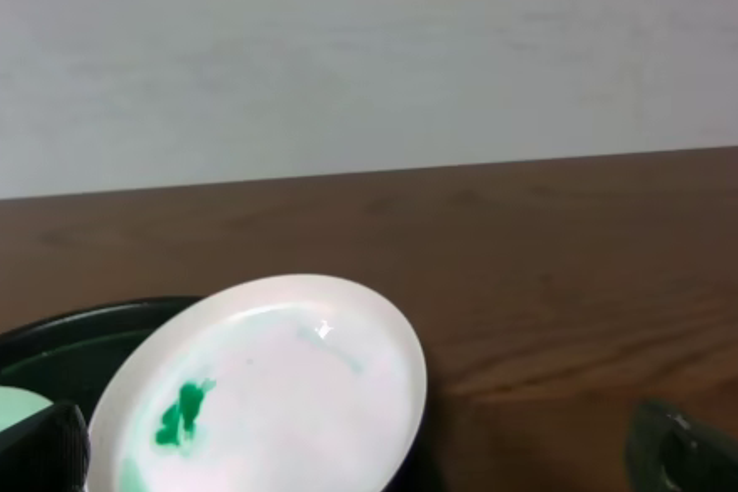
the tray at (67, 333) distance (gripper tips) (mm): 350
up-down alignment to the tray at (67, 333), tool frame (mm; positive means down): 143
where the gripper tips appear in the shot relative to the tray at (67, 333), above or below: below
